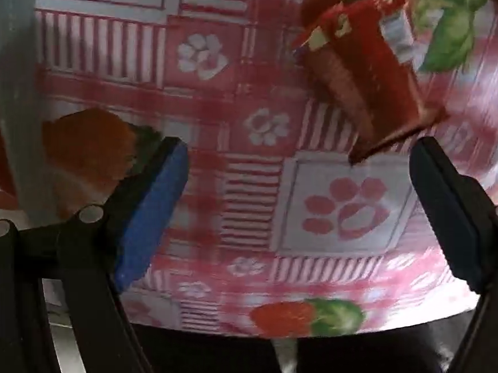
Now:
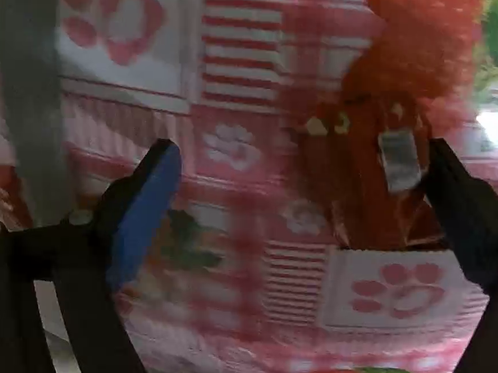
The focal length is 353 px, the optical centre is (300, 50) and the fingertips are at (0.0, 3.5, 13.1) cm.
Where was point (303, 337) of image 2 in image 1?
[257, 265]
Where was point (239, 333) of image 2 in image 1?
[194, 263]
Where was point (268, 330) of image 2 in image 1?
[224, 258]
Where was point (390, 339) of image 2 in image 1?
[338, 265]
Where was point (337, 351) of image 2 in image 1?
[289, 280]
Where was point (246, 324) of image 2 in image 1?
[202, 253]
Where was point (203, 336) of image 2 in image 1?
[158, 271]
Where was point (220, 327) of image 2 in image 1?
[176, 258]
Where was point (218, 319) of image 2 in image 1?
[174, 248]
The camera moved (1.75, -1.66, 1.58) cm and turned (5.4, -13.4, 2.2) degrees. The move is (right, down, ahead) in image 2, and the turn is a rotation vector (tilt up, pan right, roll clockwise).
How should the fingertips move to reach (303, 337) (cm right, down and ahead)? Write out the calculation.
In image 1: (257, 265)
Lens distortion: too large to triangulate
Depth by eye ≈ 13.9 cm
Right of the camera ≈ 0.2 cm
Down from the camera ≈ 15.0 cm
From the fingertips = (right, down, depth) - fingertips = (0.2, 15.0, 13.9) - (0.0, 3.5, 13.1) = (0.2, 11.5, 0.8) cm
If I closed now, would that point be between the fingertips? no
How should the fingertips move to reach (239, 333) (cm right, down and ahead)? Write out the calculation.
In image 1: (194, 263)
Lens distortion: significant, but it mostly cancels in the depth
With the camera's turn undone = (194, 263) rotated by (-5.4, 13.4, -2.2) degrees = (285, 304)
Parallax in x = 285 - 239 = 46 px
Pixels from centre = 285 - 300 = -15 px
Depth = (focal length * move right - pixels from centre * move ahead) / parallax = (353 * 1.75 - (-15) * 1.58) / 46 = (617.75 - (-23.7)) / 46 = 641.45 / 46 = 13.9 cm
Right of the camera ≈ -3.2 cm
Down from the camera ≈ 14.9 cm
From the fingertips = (right, down, depth) - fingertips = (-3.2, 14.9, 13.9) - (0.0, 3.5, 13.1) = (-3.2, 11.4, 0.8) cm
If I closed now, would that point be between the fingertips? no
